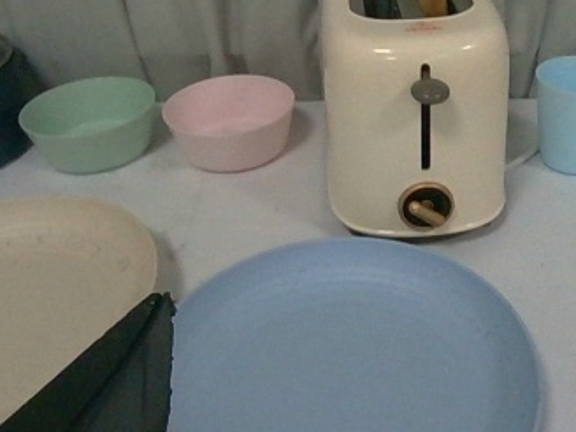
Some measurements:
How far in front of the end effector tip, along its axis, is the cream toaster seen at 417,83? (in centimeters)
33 cm
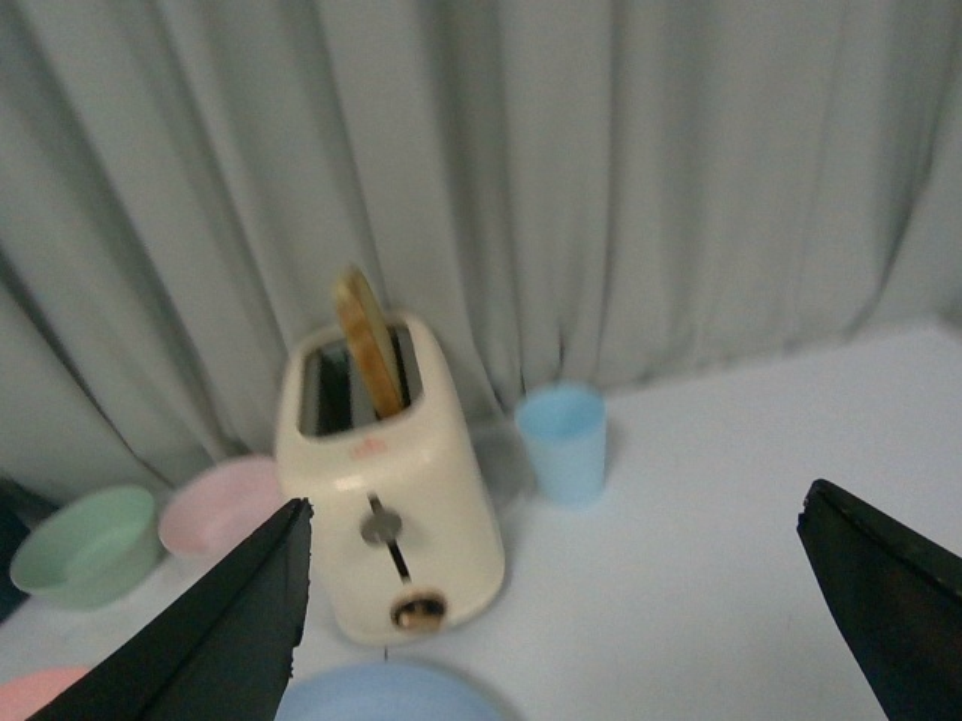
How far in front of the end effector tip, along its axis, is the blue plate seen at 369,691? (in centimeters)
15 cm
